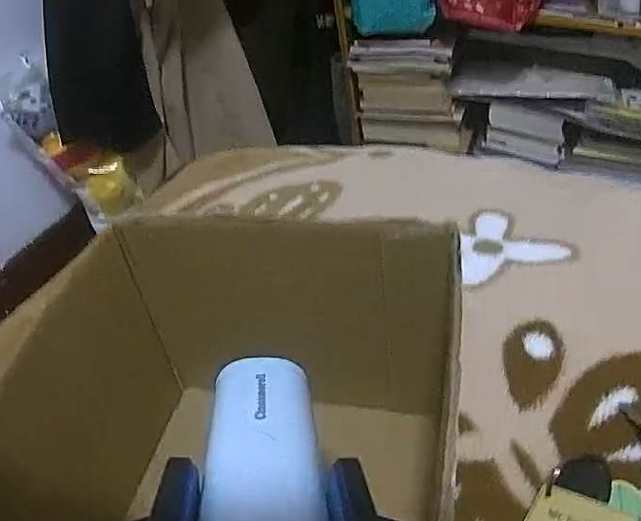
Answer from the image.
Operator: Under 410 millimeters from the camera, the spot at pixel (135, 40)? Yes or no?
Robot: no
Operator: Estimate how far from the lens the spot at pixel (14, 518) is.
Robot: It's about 17.3 centimeters away.
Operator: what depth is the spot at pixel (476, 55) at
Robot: It's about 104.9 centimeters away.
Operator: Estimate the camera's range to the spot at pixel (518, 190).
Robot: 44.7 centimeters, roughly.
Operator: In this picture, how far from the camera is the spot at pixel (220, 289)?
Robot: The spot at pixel (220, 289) sits about 24.9 centimeters away.
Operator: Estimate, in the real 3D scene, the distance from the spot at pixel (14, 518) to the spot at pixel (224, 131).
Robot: ~102.3 centimeters
